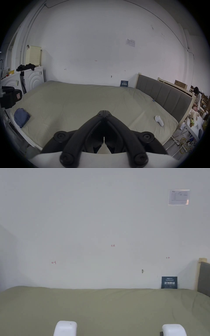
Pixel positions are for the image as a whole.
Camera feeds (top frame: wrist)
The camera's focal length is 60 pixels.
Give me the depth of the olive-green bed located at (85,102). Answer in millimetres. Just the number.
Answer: 612
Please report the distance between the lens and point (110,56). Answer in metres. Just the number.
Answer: 1.122
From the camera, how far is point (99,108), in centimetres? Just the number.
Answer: 55.2
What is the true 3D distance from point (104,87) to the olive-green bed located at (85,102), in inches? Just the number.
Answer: 22.0
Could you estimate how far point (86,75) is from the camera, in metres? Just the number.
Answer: 1.187
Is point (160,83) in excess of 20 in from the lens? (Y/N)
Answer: Y
